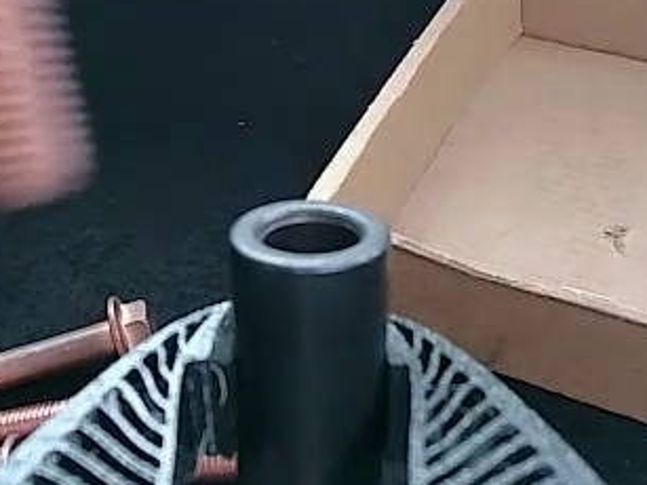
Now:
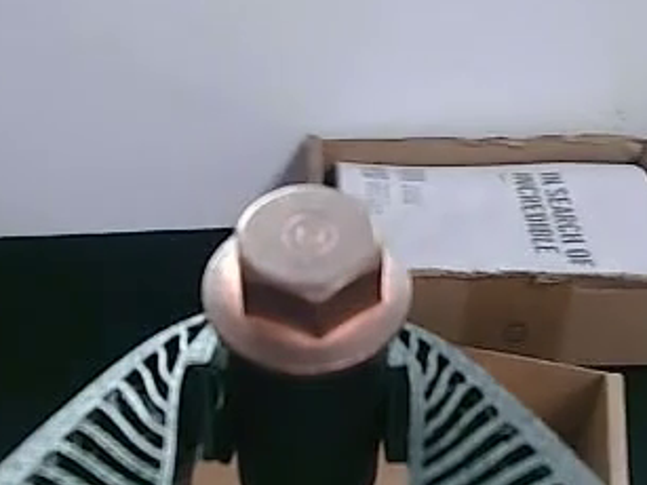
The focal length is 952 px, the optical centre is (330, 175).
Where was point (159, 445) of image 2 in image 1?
on the gripper
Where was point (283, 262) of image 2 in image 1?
moved
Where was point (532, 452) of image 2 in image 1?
on the gripper
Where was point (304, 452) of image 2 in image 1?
on the gripper
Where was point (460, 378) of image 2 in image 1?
on the gripper
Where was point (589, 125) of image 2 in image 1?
out of view
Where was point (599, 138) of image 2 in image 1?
out of view
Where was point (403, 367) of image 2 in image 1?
on the gripper
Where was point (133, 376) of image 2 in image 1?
on the gripper
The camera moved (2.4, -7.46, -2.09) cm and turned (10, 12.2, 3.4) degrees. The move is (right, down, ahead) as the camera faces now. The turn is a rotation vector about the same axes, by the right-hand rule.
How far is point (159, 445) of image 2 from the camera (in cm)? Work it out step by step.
Same point in image 1: it moves with the camera, so can't triangulate
Depth by eye ≈ 10.4 cm
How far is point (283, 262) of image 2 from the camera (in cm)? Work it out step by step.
Same point in image 1: it moved, so can't triangulate
Depth by eye ≈ 10.6 cm
